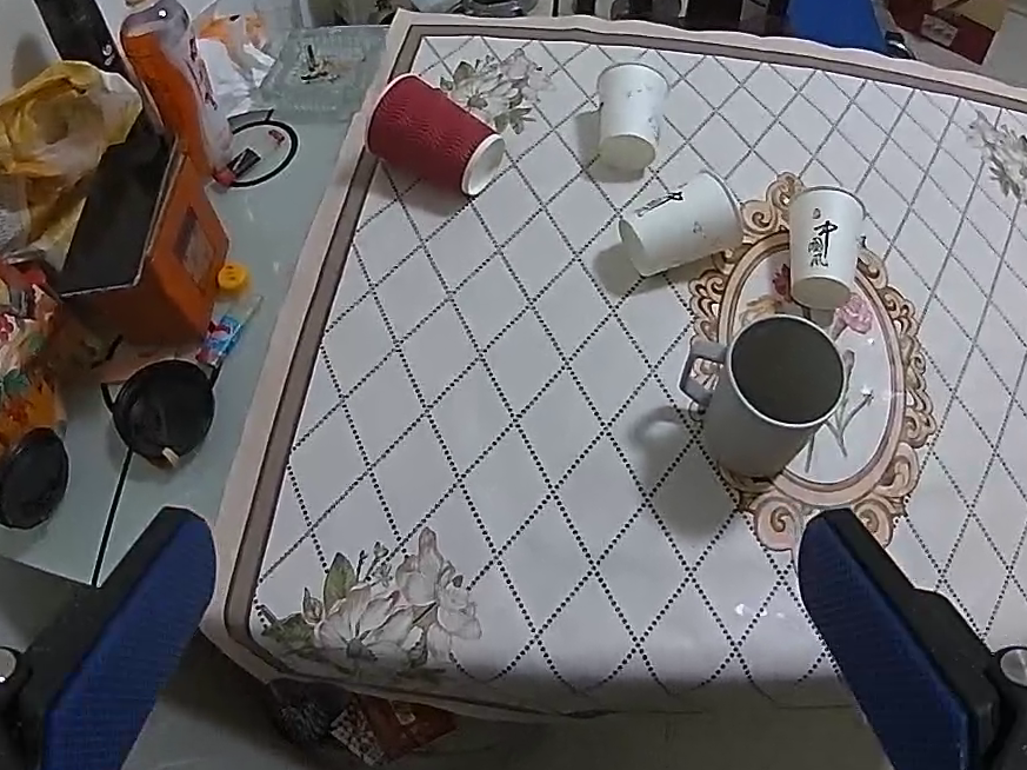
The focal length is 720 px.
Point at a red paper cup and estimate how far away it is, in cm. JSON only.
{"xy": [421, 128], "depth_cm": 62.5}
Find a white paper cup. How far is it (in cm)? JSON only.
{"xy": [688, 224], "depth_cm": 56.7}
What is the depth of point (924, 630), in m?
0.07
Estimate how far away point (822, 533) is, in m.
0.10
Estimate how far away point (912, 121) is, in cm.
71.9
